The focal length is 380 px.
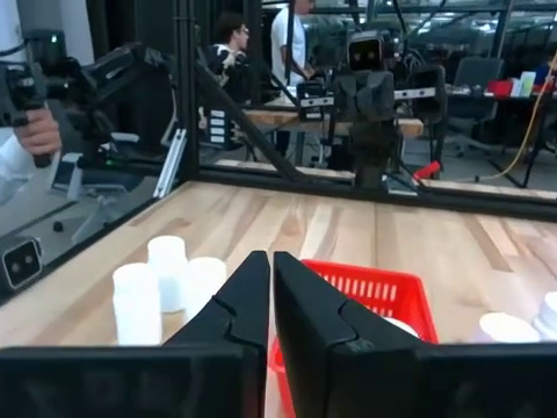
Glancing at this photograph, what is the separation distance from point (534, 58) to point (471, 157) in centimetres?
117.8

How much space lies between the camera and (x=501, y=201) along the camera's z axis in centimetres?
71.2

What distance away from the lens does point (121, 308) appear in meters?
0.31

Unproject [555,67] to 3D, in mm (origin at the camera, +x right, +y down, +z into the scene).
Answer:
(2590, -1328, 3777)

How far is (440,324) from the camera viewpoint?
0.40m

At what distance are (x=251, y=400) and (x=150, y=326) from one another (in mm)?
317

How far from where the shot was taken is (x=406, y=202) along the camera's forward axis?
70.7 centimetres

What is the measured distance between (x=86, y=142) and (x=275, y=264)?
850 millimetres

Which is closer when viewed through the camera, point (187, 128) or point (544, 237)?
point (544, 237)

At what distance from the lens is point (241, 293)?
77 mm

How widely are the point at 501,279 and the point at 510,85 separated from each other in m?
4.13

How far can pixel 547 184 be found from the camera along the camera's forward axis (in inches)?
149.71

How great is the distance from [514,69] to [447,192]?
4.26m

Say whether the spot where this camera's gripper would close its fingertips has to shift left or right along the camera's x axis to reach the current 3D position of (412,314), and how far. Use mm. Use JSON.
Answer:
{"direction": "right", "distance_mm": 118}

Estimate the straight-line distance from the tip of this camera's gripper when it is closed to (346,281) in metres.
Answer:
0.28

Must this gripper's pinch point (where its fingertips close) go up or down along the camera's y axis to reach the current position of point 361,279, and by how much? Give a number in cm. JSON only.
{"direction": "down", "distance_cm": 5.0}

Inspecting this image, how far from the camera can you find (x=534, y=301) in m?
0.45

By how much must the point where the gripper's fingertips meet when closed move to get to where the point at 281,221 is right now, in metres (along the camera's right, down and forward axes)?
(0.003, 0.002, 0.502)

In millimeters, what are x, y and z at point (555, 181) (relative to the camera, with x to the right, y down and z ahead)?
(2675, -266, 3912)

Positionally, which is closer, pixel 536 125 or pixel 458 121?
pixel 536 125

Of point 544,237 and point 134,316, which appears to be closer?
point 134,316

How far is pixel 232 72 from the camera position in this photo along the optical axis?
6.593 ft

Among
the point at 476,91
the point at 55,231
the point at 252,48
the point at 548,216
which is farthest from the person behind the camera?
the point at 476,91

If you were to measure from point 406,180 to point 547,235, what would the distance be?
0.23 metres

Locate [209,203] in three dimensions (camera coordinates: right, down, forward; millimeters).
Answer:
(-124, -10, 666)

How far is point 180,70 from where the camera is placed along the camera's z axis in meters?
0.70

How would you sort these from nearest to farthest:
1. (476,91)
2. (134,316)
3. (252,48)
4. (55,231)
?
1. (134,316)
2. (252,48)
3. (55,231)
4. (476,91)
